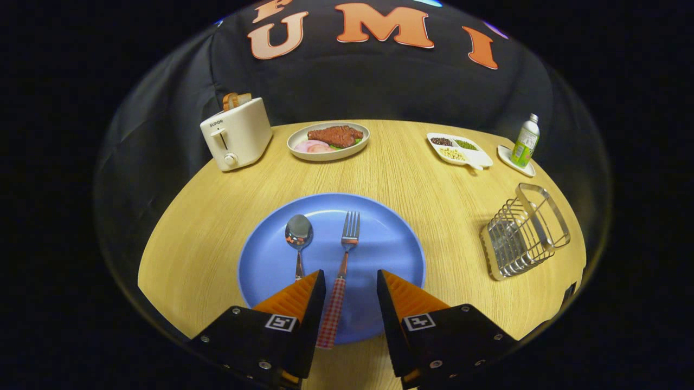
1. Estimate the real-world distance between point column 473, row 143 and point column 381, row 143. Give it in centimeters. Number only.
26.9
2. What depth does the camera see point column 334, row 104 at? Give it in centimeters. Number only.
63.2
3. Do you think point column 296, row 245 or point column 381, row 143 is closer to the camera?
point column 296, row 245
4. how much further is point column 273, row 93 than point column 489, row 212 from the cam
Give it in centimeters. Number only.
37.7
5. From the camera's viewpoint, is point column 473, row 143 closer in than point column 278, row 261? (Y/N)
N
